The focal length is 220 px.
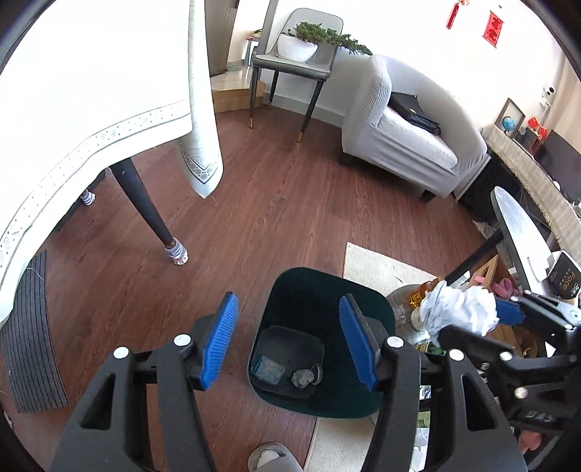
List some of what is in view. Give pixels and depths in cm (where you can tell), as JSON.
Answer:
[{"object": "black bag", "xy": [414, 110], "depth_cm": 93.7}, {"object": "grey sofa", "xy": [406, 142], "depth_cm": 85.3}, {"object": "dark wood-plank floor", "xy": [290, 203], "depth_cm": 85.5}, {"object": "dark bin", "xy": [326, 395], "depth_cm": 41.8}, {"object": "ribbed dark mat", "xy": [32, 337]}]

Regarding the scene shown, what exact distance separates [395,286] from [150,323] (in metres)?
0.796

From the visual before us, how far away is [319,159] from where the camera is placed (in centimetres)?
110.5

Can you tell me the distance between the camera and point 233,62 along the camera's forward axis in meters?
2.099

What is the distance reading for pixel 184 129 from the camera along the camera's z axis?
0.242m

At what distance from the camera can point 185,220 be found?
2.299 feet

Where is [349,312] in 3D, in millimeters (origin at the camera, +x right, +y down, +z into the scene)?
(29, 35, 102)

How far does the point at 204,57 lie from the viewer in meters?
0.210

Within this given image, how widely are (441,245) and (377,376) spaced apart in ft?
3.838

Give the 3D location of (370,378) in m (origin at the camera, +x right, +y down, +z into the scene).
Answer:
(0.029, 0.049, 0.064)

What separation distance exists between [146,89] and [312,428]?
722mm

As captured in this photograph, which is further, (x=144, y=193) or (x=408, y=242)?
(x=408, y=242)

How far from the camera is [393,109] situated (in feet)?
3.252

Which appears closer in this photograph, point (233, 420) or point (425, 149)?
point (233, 420)

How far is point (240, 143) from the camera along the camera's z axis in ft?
3.436

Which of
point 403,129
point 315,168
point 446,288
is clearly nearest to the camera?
point 446,288

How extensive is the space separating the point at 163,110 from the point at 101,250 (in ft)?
2.018

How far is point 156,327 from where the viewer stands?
480mm
